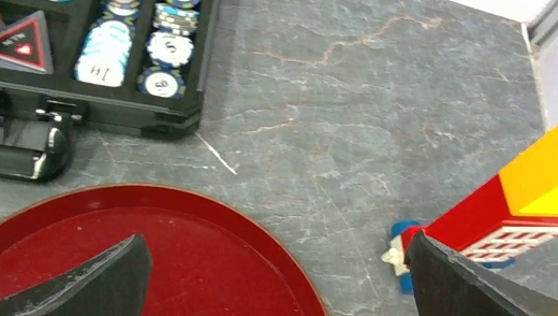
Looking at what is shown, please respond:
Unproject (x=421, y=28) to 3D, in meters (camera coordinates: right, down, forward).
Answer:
(0.177, -0.160, 0.588)

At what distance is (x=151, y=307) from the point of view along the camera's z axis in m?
0.347

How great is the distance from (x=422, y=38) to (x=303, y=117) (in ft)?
0.693

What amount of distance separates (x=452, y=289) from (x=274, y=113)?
1.216 feet

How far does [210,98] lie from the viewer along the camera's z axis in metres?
0.463

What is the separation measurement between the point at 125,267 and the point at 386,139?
39.6 centimetres

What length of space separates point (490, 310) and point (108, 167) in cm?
36.6

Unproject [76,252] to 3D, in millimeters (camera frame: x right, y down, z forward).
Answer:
(-156, 73, 355)

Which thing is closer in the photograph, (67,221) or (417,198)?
(67,221)

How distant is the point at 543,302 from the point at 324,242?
1.067ft

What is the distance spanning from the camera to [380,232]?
0.427 meters

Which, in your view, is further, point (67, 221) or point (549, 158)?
point (67, 221)

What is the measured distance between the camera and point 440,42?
584mm

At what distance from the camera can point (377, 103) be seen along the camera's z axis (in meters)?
0.507

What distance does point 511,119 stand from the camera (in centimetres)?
54.3

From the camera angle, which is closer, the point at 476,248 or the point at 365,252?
the point at 476,248

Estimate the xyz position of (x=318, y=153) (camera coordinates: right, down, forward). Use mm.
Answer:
(39, -4, 457)

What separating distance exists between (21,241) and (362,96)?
0.352m

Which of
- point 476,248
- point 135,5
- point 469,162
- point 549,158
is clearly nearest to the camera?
point 549,158

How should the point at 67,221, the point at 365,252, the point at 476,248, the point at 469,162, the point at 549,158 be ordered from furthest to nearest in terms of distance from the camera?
the point at 469,162
the point at 365,252
the point at 67,221
the point at 476,248
the point at 549,158

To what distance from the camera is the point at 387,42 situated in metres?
0.561

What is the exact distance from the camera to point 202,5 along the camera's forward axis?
17.92 inches

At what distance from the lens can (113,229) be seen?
1.213 feet
